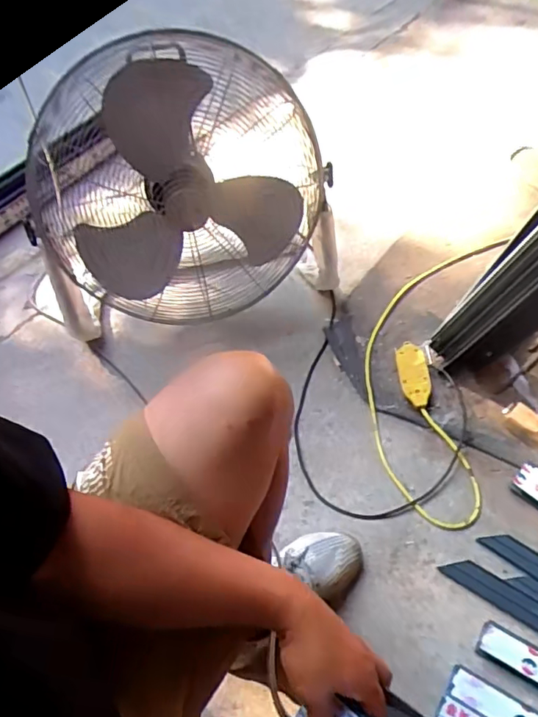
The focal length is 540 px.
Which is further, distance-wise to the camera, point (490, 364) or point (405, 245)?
point (405, 245)

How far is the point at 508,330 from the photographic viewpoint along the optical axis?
3.190 feet

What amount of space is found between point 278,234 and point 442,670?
88.4cm

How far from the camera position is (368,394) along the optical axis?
1.131 meters

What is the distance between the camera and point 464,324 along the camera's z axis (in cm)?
104.7

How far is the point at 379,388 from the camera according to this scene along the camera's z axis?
114.2 cm

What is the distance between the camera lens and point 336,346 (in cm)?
121.3

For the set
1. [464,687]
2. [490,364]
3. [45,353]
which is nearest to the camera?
[464,687]

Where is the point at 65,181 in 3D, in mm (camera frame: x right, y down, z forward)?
(-607, -526, 1611)

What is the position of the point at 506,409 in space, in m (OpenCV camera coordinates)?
(0.476, 0.103, 1.086)

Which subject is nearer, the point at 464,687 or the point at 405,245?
the point at 464,687

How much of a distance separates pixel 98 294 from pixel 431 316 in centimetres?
74.9

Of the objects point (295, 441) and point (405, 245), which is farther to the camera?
point (405, 245)

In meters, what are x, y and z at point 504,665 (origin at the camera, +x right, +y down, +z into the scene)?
(0.361, 0.470, 0.829)

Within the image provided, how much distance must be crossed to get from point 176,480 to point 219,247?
31.36 inches

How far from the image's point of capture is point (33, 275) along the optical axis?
5.070 feet

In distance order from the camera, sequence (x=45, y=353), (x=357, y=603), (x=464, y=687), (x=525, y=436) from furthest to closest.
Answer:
(x=45, y=353)
(x=525, y=436)
(x=357, y=603)
(x=464, y=687)

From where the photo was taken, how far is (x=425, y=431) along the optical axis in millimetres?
1082

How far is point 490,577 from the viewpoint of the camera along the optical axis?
90.8 centimetres

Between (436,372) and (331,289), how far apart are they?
31.6 centimetres

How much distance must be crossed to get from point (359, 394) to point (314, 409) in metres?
0.101

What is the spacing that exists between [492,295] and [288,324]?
18.14 inches

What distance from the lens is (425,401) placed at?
109.2 centimetres
